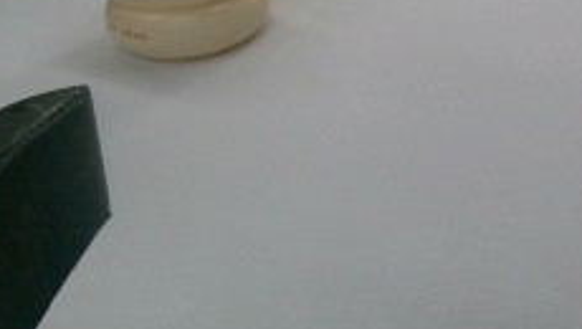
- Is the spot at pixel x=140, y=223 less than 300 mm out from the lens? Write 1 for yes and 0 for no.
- 1
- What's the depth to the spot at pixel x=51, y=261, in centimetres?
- 8.1 cm
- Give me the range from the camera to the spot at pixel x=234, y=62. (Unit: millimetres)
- 323 mm
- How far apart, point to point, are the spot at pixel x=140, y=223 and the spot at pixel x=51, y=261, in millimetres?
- 145 mm
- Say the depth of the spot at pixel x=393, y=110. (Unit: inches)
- 10.3 in
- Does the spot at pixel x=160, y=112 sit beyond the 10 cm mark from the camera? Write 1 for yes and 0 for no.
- 1
